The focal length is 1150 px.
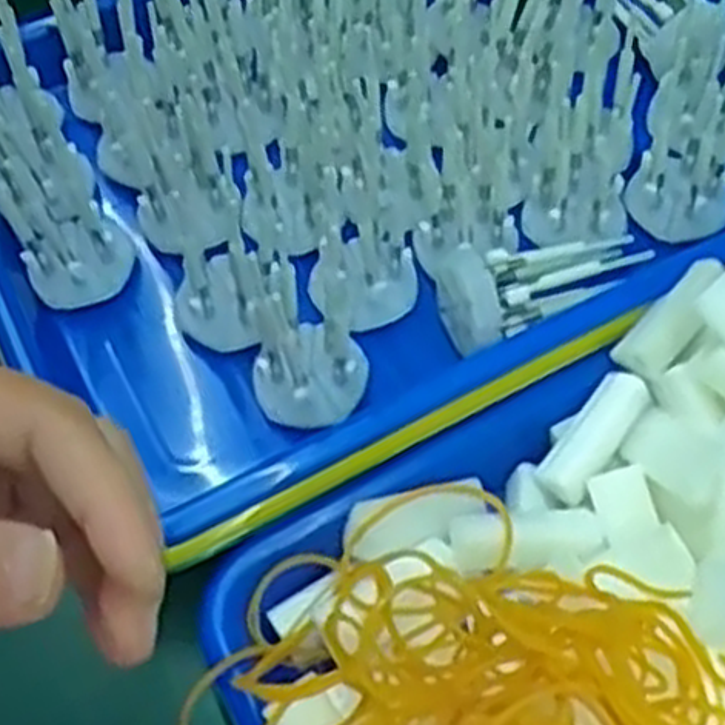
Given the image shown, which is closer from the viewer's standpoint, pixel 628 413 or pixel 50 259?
pixel 628 413

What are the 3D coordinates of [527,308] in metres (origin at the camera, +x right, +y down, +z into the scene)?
(0.057, -0.019, 0.393)

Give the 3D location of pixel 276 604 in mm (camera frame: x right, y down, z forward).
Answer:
(-27, 75, 369)

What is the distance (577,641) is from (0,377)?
0.503 ft

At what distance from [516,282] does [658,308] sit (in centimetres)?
4.9

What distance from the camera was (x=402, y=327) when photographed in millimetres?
416

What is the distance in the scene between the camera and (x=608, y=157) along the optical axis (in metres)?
0.440

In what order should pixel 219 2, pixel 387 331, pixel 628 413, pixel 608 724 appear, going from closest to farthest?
pixel 608 724, pixel 628 413, pixel 387 331, pixel 219 2

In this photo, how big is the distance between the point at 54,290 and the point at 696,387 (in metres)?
0.233

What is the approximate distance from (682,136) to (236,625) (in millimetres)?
243

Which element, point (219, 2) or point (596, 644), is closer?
point (596, 644)

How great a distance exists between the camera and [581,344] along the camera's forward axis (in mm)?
385

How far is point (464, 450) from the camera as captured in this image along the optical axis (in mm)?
381

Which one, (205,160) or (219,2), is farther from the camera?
(219,2)

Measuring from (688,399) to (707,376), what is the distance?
12 mm

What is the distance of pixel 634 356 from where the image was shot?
0.374 meters

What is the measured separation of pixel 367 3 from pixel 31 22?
0.457 ft

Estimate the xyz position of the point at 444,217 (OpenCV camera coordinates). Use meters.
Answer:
(0.030, -0.053, 0.421)

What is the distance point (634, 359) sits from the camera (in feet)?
1.225

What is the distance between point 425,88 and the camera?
445 millimetres

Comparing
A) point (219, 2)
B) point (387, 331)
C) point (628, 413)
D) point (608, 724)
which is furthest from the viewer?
point (219, 2)

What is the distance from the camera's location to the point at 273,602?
1.208 feet

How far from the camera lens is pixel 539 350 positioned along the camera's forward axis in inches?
14.99
